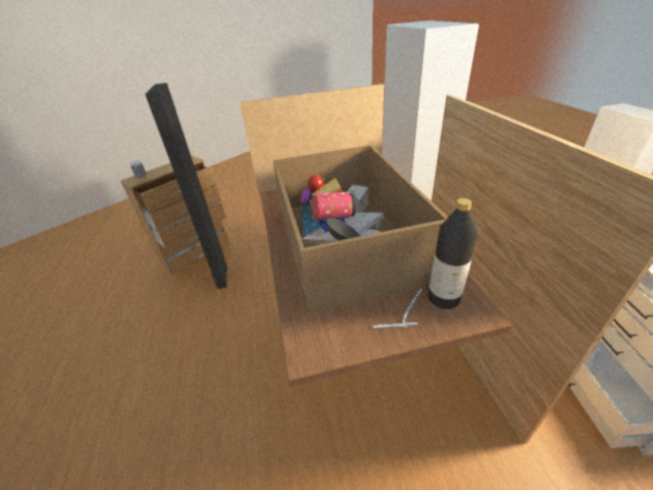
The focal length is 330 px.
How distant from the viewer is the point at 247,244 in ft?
8.94

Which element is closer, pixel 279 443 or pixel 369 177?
pixel 369 177

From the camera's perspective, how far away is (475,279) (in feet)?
4.99

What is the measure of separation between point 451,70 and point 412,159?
66.5 centimetres

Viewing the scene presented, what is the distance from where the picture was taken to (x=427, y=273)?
3.069ft

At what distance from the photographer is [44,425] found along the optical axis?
1.61 metres

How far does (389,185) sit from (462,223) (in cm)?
47.6

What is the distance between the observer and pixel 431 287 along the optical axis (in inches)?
35.22

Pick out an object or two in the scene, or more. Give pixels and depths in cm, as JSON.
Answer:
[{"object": "jar", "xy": [334, 205], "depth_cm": 101.4}, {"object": "bowl", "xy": [341, 229], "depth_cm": 98.9}, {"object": "bottle", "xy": [453, 256], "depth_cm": 78.4}]

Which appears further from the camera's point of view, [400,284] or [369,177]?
[369,177]

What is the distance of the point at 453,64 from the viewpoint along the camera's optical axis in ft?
7.45

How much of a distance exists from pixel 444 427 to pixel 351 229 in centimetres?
110.6

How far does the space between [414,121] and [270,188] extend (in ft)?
4.95

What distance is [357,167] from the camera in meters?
1.35

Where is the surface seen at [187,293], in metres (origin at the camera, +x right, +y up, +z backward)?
(-0.984, -0.342, -2.300)

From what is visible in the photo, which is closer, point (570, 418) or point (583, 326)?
point (583, 326)

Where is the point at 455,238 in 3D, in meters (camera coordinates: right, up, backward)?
(0.299, 0.015, -0.755)

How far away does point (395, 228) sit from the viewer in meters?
1.21
